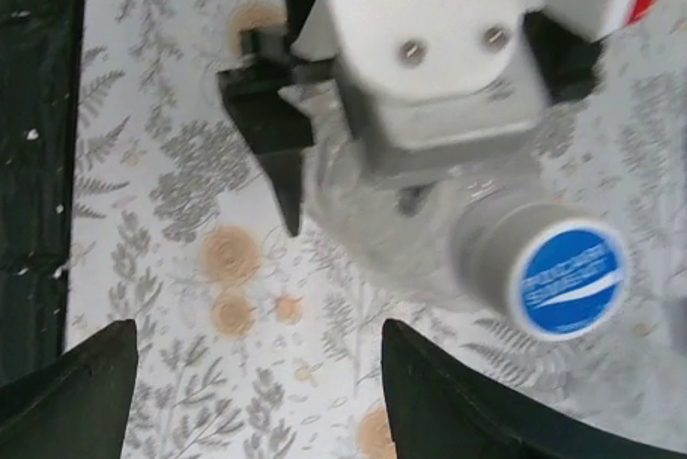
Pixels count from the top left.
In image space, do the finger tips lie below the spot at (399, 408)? no
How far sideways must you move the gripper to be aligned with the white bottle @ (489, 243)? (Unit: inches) 2.0 inches right
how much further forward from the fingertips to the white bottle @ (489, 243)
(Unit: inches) 0.3 inches
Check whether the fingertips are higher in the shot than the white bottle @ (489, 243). no
